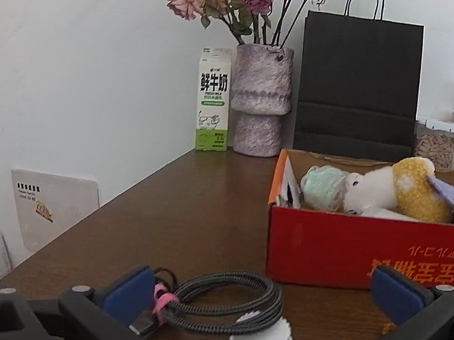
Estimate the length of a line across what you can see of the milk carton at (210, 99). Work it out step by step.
Actual size ≈ 7.1 cm
Edges: (197, 99), (229, 100)
Size in pixels = sqrt((229 - 197)^2 + (100 - 99)^2) = 32 px
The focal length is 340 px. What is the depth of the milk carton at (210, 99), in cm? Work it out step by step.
Depth = focal length * actual size / size in pixels = 340 * 7.1 / 32 = 75.4 cm
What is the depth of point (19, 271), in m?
0.25
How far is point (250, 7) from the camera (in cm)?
57.8
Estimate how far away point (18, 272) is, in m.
0.25
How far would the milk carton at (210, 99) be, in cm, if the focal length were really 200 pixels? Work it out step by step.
Depth = focal length * actual size / size in pixels = 200 * 7.1 / 32 = 44.4 cm
